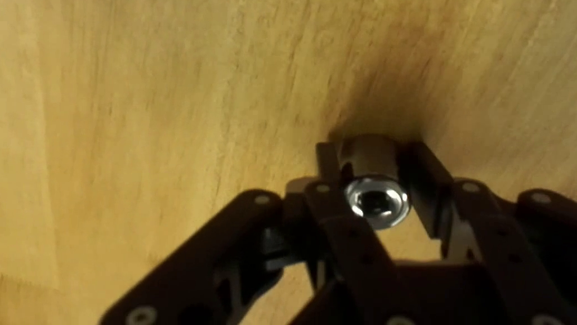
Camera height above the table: 14.6 centimetres
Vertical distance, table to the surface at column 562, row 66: 0.0 centimetres
